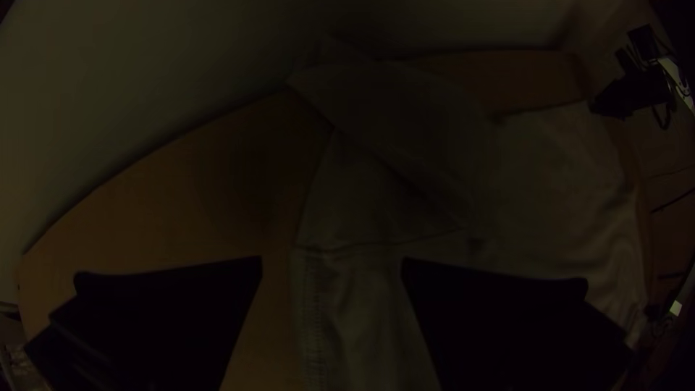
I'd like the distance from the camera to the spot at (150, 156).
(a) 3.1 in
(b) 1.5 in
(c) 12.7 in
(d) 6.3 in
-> (d)
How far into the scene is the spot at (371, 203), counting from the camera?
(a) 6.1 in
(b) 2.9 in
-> (a)
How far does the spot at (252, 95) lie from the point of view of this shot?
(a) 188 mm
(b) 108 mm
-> (a)
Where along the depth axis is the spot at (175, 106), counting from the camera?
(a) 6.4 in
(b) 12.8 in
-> (a)
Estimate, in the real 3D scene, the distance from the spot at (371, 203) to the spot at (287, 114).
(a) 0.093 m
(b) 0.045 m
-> (a)
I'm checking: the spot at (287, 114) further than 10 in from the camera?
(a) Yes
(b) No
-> (b)
